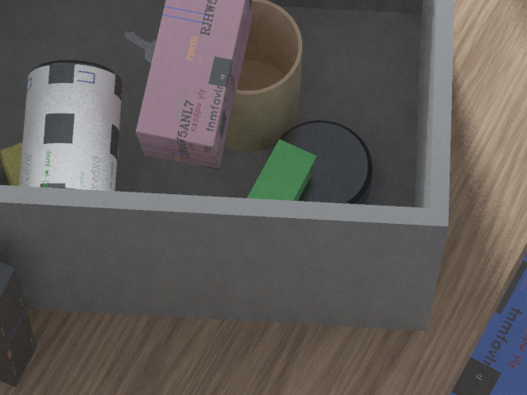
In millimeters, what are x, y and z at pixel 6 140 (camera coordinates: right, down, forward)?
(-214, -48, 1950)

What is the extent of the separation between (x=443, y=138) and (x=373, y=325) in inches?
8.98

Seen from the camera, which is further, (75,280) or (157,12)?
(157,12)

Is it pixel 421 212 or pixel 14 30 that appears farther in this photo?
pixel 14 30

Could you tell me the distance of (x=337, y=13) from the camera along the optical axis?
199.8 cm

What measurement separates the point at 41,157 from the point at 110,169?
5.5 cm

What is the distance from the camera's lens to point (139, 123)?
176.8cm

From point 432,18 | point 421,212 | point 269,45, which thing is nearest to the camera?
point 421,212

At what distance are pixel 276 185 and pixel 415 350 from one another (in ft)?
0.575

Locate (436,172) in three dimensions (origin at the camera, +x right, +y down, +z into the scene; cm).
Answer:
(12.5, -1.8, 170.3)

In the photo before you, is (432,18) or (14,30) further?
(14,30)

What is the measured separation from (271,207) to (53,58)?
364 mm

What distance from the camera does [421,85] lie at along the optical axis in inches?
75.92

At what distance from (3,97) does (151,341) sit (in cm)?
25.1

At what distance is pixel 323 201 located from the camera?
1891mm

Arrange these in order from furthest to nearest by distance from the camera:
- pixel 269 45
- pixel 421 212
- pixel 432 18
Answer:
pixel 269 45 > pixel 432 18 > pixel 421 212

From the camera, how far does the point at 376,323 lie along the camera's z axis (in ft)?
6.165

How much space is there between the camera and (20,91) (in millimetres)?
1967

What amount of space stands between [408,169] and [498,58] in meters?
0.131

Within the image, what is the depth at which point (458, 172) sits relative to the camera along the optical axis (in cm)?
194.3

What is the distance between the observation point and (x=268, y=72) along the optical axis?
1.971 metres

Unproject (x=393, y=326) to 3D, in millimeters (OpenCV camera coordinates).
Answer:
(104, 104, 1882)

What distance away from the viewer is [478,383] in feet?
8.910
